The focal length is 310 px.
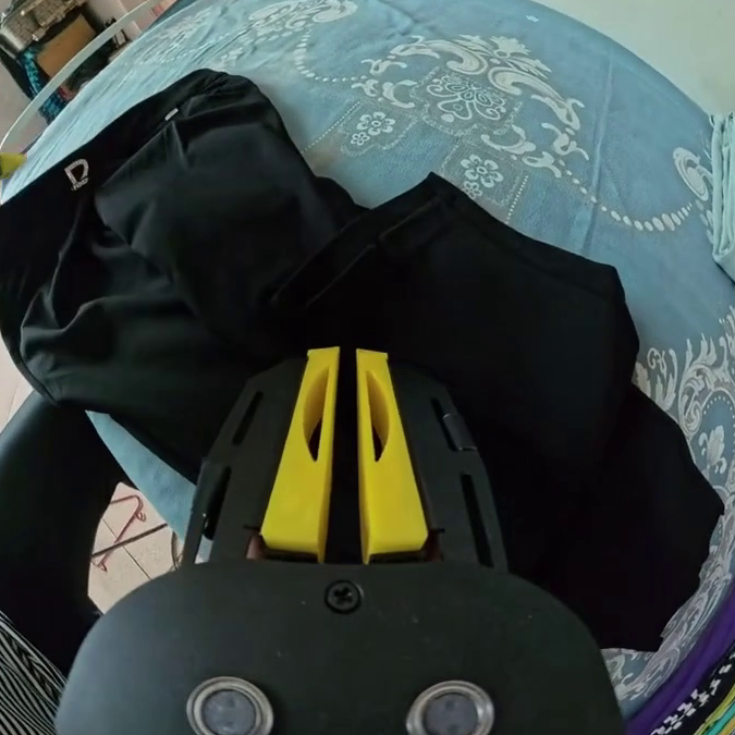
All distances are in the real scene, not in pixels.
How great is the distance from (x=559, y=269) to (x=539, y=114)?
0.678 ft

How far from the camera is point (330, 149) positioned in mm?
244

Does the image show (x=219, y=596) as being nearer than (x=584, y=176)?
Yes

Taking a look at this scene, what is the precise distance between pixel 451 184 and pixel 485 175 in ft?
0.146

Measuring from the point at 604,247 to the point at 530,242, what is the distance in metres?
0.079

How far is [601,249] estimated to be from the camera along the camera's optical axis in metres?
0.208

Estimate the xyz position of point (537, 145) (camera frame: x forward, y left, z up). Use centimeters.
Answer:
(23.1, -17.2, 21.7)

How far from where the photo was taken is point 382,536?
6.1cm

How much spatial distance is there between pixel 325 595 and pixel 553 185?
1.059ft

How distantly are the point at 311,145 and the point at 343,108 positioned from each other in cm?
6.5

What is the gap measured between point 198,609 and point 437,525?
52mm

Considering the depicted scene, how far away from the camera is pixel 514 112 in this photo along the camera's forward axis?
24.0 cm

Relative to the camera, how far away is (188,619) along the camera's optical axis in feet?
0.120

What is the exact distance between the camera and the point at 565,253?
8.14 inches

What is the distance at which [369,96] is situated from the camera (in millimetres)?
254

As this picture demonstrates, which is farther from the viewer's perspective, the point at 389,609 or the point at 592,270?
the point at 592,270

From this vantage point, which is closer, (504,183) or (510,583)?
(510,583)

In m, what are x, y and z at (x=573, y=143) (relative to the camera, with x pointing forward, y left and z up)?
(0.229, -0.221, 0.232)

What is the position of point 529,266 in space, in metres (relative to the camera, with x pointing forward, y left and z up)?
(0.205, -0.122, 0.075)

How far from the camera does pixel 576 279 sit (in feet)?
0.662

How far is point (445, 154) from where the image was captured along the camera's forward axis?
0.233m
